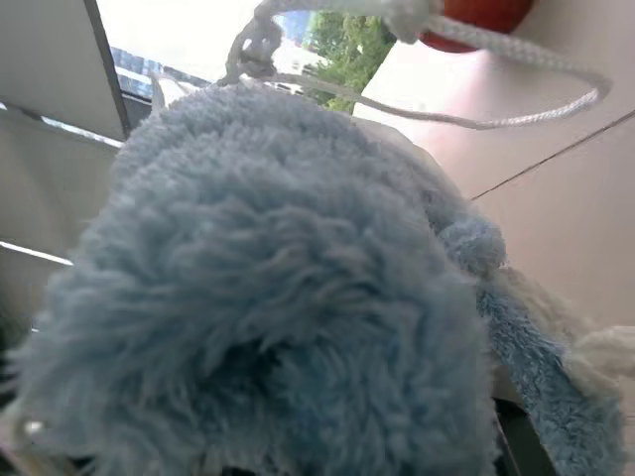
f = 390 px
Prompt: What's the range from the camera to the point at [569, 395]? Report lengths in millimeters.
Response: 79

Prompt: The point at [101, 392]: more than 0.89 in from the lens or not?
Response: yes

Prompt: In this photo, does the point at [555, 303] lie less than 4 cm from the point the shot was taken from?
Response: no

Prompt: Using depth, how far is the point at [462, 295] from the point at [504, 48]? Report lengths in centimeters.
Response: 9.7

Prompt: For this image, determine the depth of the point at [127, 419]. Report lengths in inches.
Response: 1.9

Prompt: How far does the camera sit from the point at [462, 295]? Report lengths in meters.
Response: 0.052

